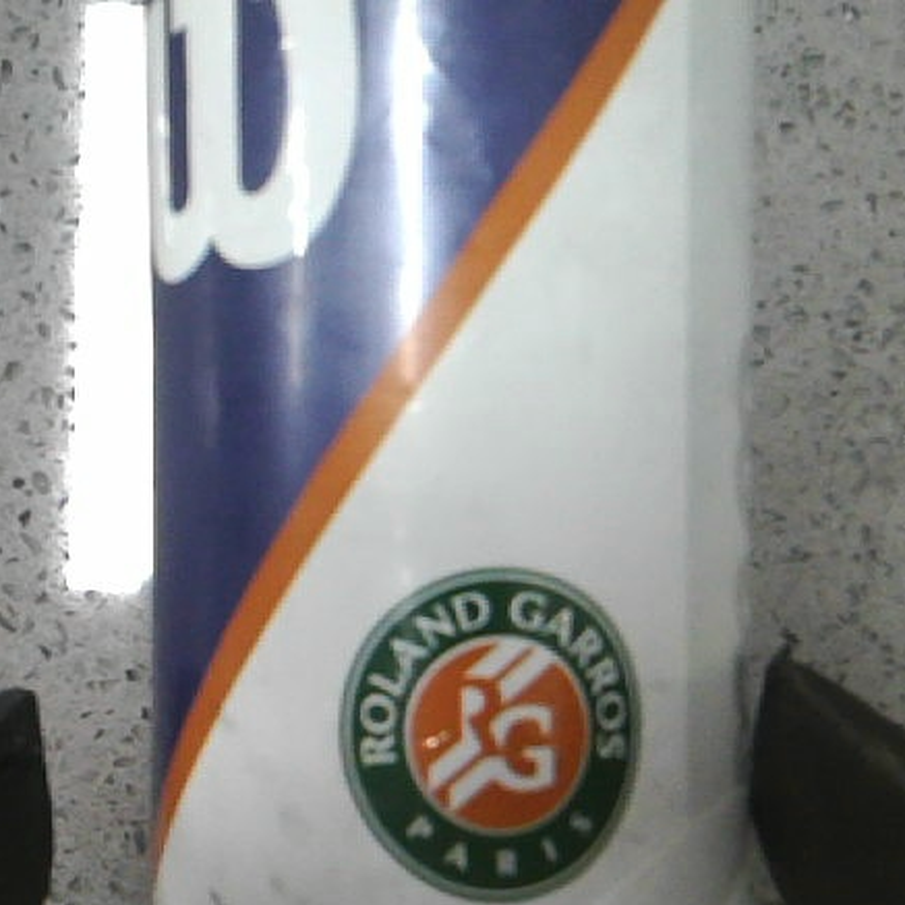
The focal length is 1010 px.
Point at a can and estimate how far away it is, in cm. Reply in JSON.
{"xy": [452, 222], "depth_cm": 7.9}
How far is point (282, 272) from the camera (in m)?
0.08
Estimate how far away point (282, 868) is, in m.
0.09
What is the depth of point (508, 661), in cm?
8.2
